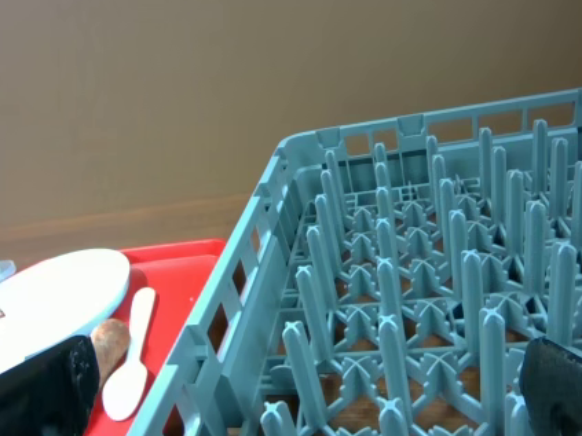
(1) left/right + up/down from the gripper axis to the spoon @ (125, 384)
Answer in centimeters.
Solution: Left 14.4 cm / down 20.6 cm
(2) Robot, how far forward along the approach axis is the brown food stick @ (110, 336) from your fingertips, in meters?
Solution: 0.216 m
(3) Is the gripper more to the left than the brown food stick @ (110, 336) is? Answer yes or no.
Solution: No
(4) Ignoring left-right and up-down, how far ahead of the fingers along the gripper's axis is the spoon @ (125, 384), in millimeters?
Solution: 180 mm
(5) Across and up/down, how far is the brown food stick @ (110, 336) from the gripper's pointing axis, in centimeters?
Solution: Left 16.8 cm / down 19.0 cm
